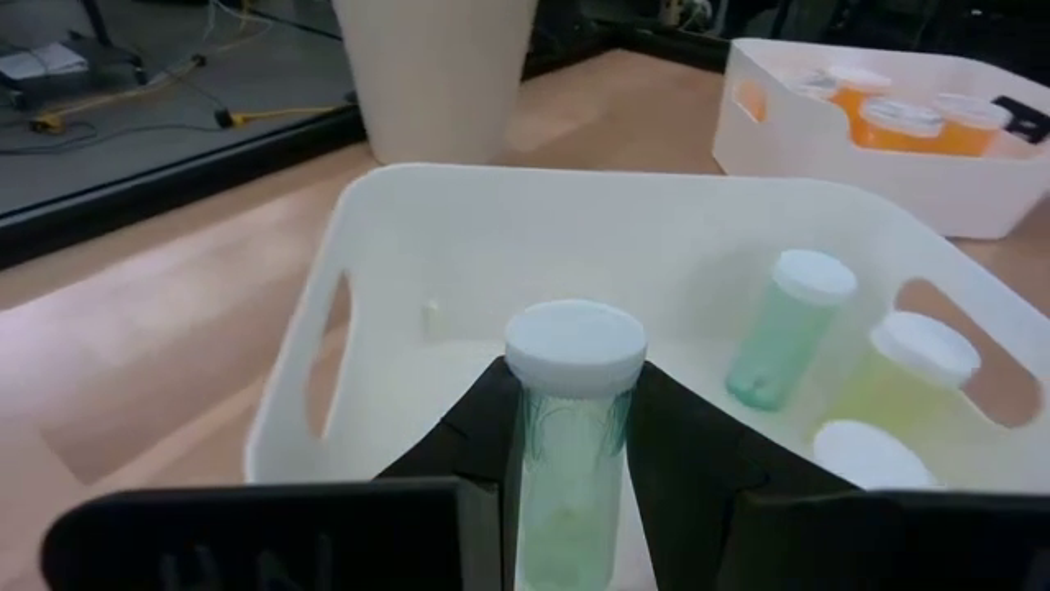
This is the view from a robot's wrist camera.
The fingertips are 8.2 cm off the table.
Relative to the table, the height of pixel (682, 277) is 4.0 cm.
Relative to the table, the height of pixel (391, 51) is 7.9 cm.
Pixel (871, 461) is 6.7 cm above the table.
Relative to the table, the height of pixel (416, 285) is 3.5 cm.
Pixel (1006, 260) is 0.0 cm above the table.
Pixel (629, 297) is 2.8 cm above the table.
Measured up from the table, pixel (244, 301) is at 0.0 cm.
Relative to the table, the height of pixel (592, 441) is 8.8 cm.
